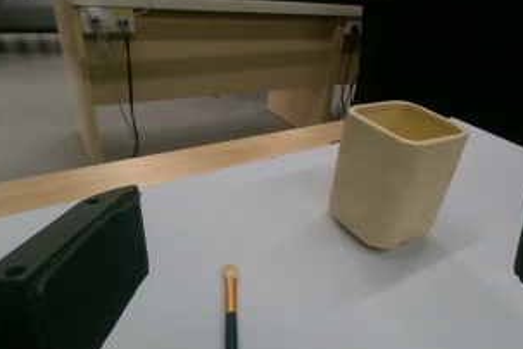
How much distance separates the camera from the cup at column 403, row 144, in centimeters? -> roughly 28.0 cm
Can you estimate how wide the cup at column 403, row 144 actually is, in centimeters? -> roughly 10.0 cm
